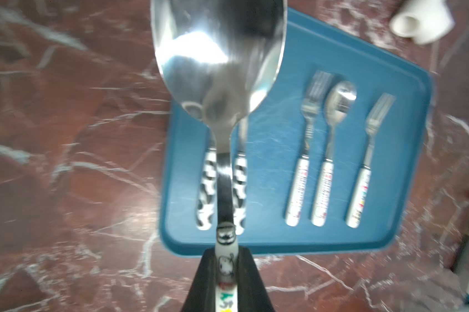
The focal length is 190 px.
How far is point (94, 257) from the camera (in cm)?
19.0
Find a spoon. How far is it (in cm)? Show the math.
Location: (340, 100)
Edges: (310, 219), (345, 80)
Size in the image = sqrt((345 - 310)^2 + (219 - 80)^2) = 143 px
Physical size: about 17.6 cm
Distance = focal length * physical size / size in the image = 190 * 17.6 / 143 = 23.4 cm
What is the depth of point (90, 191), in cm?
18.1
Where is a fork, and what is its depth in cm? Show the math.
Location: (380, 109)
Edges: (347, 225), (385, 93)
Size in the image = sqrt((385 - 347)^2 + (225 - 93)^2) = 137 px
Physical size: about 18.9 cm
Distance = focal length * physical size / size in the image = 190 * 18.9 / 137 = 26.2 cm
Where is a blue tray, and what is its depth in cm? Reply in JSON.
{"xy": [319, 47], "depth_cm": 22.9}
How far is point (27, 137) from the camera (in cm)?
16.2
